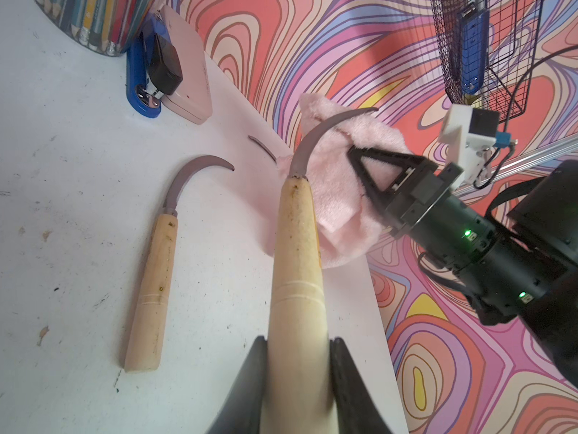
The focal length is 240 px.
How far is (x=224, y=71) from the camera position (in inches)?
20.49

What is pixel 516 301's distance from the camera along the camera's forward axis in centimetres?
20.3

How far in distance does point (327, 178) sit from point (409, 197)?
0.088 meters

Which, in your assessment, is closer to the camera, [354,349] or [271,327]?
[271,327]

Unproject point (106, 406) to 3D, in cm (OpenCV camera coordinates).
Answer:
(-12.7, 12.3, 17.3)

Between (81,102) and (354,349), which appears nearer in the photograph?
(81,102)

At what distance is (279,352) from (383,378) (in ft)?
2.213

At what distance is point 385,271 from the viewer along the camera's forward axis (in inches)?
34.72

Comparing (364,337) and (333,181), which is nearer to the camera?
(333,181)

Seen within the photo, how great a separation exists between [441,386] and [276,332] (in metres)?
0.806

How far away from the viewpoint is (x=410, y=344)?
735 millimetres

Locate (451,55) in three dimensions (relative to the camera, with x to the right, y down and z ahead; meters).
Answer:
(0.290, -0.270, 0.422)

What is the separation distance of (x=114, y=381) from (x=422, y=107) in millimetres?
758

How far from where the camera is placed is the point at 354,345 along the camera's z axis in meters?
0.535

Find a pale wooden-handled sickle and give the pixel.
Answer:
(296, 263)

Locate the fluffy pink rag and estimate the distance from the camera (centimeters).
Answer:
(340, 195), 26.5 centimeters

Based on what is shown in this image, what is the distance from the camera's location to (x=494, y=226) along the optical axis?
0.218 metres

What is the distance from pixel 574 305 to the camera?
179mm

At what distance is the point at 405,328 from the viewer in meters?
0.763
